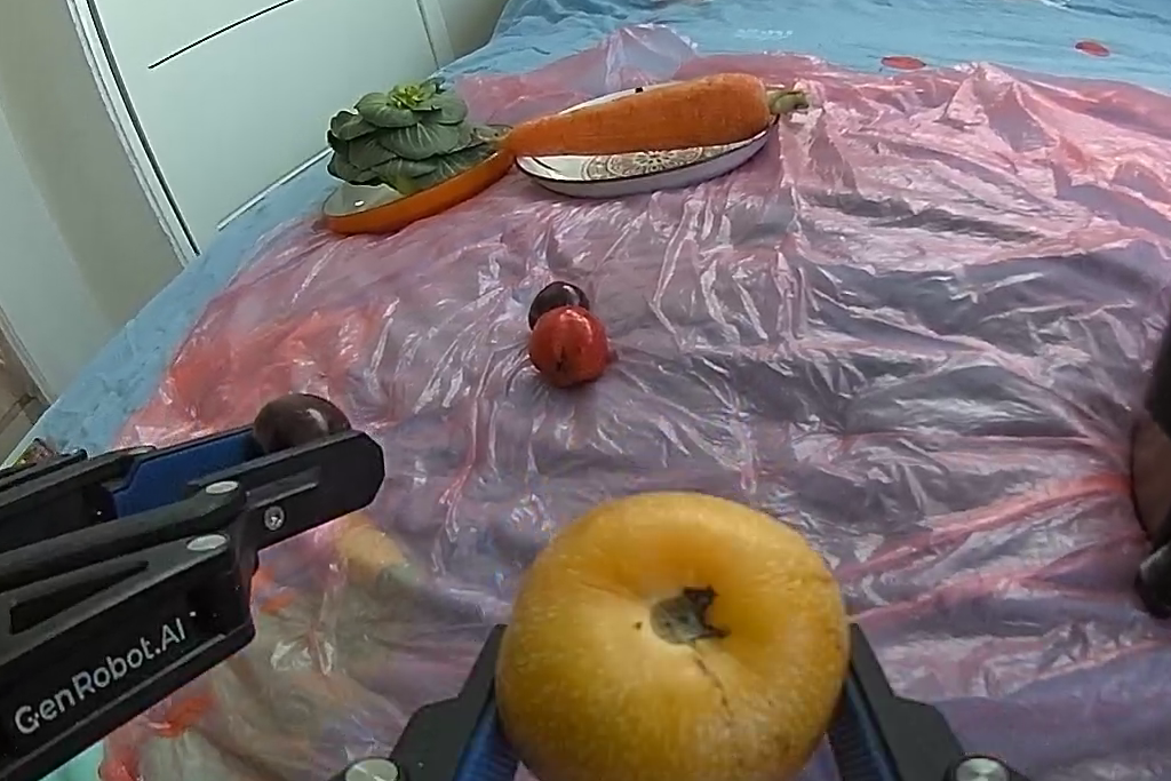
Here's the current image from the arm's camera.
[request] What's bigger in reality, the yellow-orange round fruit at pixel (x=672, y=658) or the red fruit at pixel (x=571, y=353)?
[reply] The yellow-orange round fruit
[request] Going by the picture alone, is the yellow-orange round fruit at pixel (x=672, y=658) up or down from the red fruit at pixel (x=571, y=353)? One word.
[reply] Down
[request] Imagine the robot picked up the yellow-orange round fruit at pixel (x=672, y=658) and placed it at the red fruit at pixel (x=571, y=353). Would it have moved the object closer to the camera or farther from the camera?
[reply] Farther
